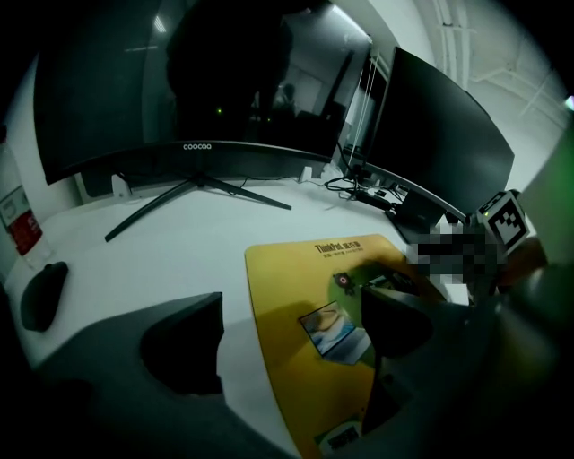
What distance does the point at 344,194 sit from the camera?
1.501ft

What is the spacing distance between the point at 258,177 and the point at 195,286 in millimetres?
335

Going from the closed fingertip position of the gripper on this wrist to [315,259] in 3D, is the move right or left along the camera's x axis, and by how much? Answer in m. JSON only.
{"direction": "right", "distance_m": 0.026}

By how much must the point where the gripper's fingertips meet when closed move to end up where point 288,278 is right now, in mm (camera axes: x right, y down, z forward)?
(-9, 2, 34)

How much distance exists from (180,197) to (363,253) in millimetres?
359

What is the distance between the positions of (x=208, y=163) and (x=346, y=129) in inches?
19.15

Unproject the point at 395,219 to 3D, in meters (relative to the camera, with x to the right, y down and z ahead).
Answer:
(0.329, -0.028, 0.360)

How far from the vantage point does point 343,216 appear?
30.9cm

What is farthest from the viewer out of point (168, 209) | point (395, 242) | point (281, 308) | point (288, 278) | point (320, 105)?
point (395, 242)

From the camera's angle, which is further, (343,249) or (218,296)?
(343,249)

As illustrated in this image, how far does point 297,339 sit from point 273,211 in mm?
211

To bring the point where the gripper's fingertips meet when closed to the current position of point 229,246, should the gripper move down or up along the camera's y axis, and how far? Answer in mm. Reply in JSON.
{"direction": "up", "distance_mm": 29}

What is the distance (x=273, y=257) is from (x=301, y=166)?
1.183 ft

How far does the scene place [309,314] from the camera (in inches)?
4.49

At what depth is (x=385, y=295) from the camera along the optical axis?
73mm

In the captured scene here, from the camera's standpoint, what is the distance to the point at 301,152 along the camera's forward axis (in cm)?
27.3

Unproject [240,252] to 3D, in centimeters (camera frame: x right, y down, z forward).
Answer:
(-6.0, 3.0, 16.1)

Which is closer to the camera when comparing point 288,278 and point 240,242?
point 288,278

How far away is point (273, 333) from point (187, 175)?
33.1cm

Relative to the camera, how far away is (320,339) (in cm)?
9.6

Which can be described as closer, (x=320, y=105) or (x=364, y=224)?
(x=320, y=105)

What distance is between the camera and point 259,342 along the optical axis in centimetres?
8.8

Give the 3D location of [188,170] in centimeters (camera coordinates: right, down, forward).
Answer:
(-21.9, -12.5, 24.2)

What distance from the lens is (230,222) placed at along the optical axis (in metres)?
0.20

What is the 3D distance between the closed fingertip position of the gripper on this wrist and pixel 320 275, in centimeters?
5.4

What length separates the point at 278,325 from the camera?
0.10 meters

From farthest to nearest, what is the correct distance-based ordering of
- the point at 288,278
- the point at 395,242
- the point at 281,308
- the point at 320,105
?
the point at 395,242 → the point at 320,105 → the point at 288,278 → the point at 281,308
